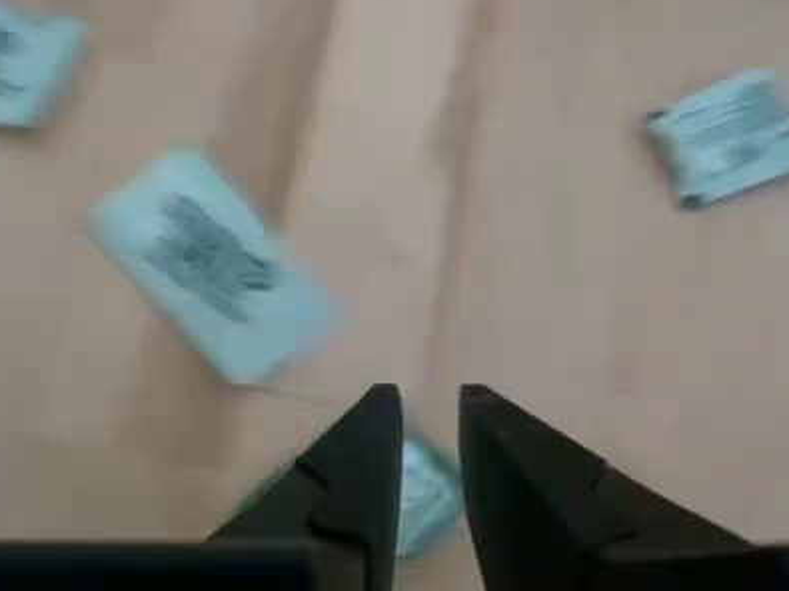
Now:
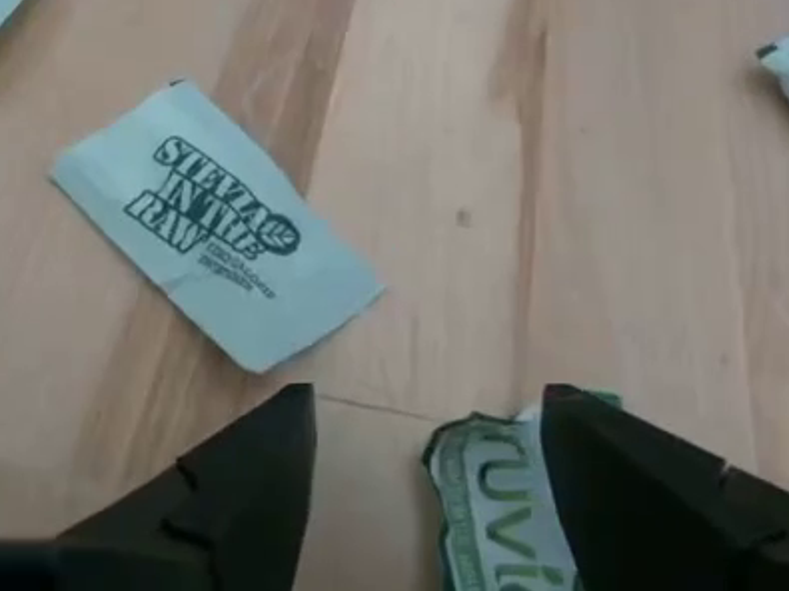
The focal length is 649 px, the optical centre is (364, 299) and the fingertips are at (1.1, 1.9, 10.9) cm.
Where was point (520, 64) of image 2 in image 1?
[455, 128]
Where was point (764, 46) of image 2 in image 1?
[654, 111]
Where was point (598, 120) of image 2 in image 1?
[513, 175]
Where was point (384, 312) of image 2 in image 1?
[335, 336]
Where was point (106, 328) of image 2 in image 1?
[132, 347]
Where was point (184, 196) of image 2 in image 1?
[186, 244]
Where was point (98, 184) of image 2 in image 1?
[122, 233]
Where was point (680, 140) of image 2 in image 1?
[577, 191]
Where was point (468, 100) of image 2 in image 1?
[410, 162]
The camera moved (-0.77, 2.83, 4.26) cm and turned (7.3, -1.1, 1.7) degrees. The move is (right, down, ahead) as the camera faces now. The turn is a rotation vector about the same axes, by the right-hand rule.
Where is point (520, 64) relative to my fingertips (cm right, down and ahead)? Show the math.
Match in image 1: (455, 128)
Lens distortion: small
Without the rotation = (455, 128) rotated by (-7.3, 1.1, -1.7) degrees = (462, 211)
Disparity in y = 211 - 64 = 147 px
Pixels from centre = 211 - 299 = -88 px
Depth = (focal length * move down - pixels from centre * move ahead) / disparity = (649 * 2.83 - (-88) * 4.26) / 147 = (1836.67 - (-374.88)) / 147 = 2211.55 / 147 = 15.0 cm
Right of the camera = (x - centre x) * depth / focal length = (520 - 364) * 15.0 / 649 = 3.6 cm
Down from the camera = (y - centre y) * depth / focal length = (64 - 299) * 15.0 / 649 = -5.4 cm
From the fingertips = (right, down, depth) - fingertips = (3.6, -5.4, 15.0) - (1.1, 1.9, 10.9) = (2.5, -7.3, 4.1) cm
Between the fingers? no
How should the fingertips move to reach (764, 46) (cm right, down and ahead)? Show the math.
Match in image 1: (654, 111)
Lens distortion: small
Without the rotation = (654, 111) rotated by (-7.3, 1.1, -1.7) degrees = (656, 188)
Disparity in y = 188 - 46 = 142 px
Pixels from centre = 188 - 299 = -111 px
Depth = (focal length * move down - pixels from centre * move ahead) / disparity = (649 * 2.83 - (-111) * 4.26) / 142 = (1836.67 - (-472.86)) / 142 = 2309.53 / 142 = 16.3 cm
Right of the camera ≈ 10.2 cm
Down from the camera ≈ -6.4 cm
From the fingertips = (right, down, depth) - fingertips = (10.2, -6.4, 16.3) - (1.1, 1.9, 10.9) = (9.1, -8.3, 5.4) cm
Between the fingers? no
